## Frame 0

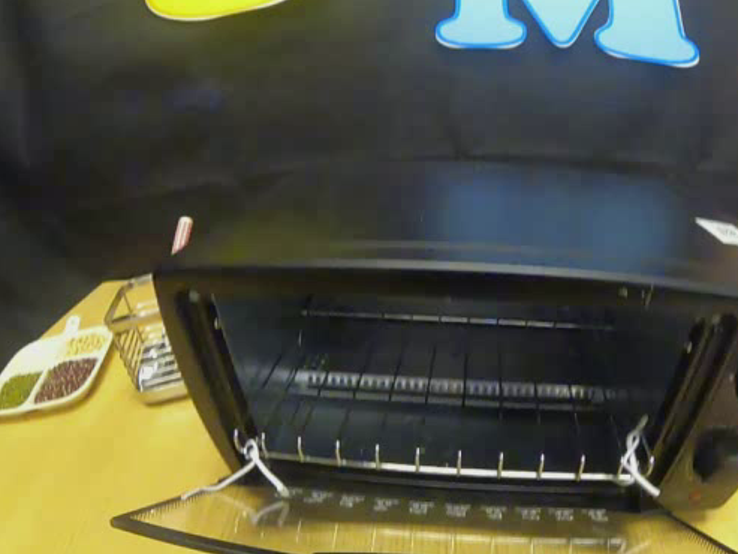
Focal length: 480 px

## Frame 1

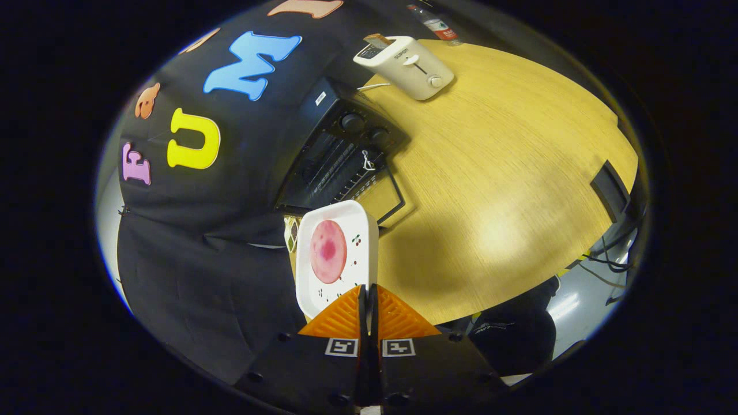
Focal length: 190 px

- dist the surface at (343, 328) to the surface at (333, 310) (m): 0.021
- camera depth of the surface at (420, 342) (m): 0.059
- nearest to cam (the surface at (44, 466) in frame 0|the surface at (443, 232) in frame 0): surface at (443, 232) in frame 0
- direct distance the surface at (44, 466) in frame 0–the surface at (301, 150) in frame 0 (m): 0.495
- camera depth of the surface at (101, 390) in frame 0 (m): 0.442
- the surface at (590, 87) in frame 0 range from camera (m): 0.525
